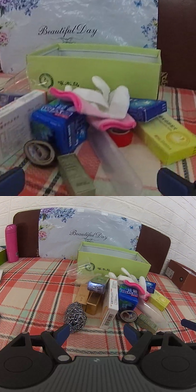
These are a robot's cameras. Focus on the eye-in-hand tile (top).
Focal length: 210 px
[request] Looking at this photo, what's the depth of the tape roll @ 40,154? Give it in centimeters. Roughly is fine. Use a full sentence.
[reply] The tape roll @ 40,154 appears at a camera distance of 25 cm.
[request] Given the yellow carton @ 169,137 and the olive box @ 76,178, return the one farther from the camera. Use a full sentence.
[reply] For the yellow carton @ 169,137 versus the olive box @ 76,178, the deeper object is the yellow carton.
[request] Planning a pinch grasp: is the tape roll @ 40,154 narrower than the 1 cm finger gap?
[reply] no
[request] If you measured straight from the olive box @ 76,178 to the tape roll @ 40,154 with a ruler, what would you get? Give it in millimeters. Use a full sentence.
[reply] The straight-line distance between the olive box @ 76,178 and the tape roll @ 40,154 is 67 mm.
